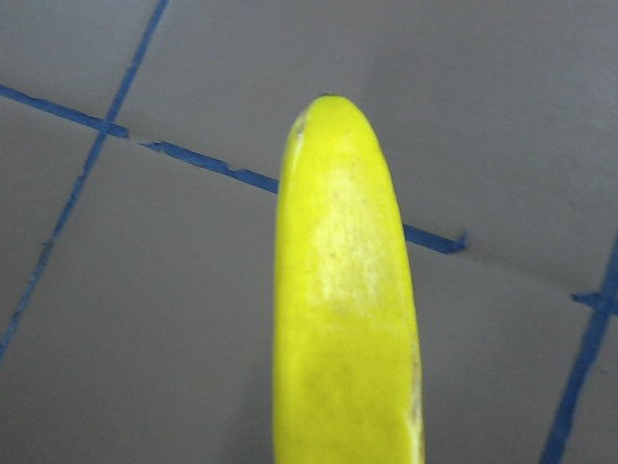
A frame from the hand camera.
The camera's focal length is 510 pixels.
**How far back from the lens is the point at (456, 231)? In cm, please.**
The point at (456, 231) sits about 34.1 cm away.

